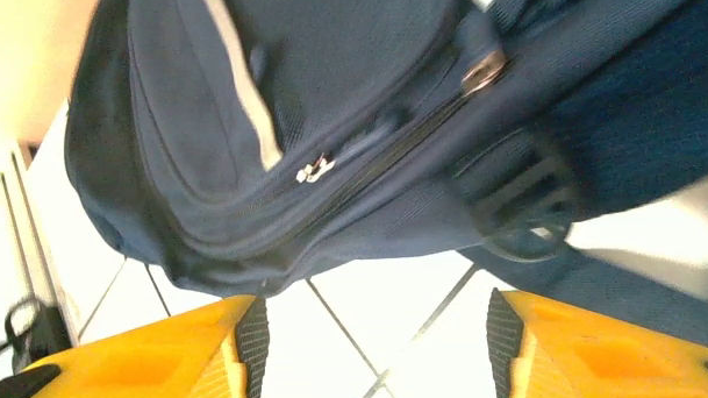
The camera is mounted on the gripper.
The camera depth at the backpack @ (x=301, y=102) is 19.1cm.
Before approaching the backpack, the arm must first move 3.0cm left and 0.4cm up.
